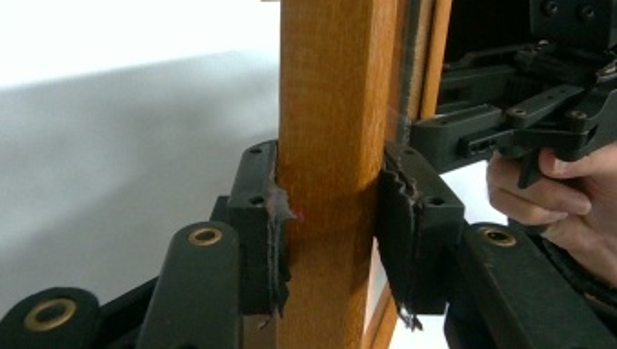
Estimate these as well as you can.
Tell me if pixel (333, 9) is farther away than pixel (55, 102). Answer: no
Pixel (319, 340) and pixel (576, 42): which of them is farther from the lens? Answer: pixel (576, 42)
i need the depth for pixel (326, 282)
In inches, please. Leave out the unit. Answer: 3.7
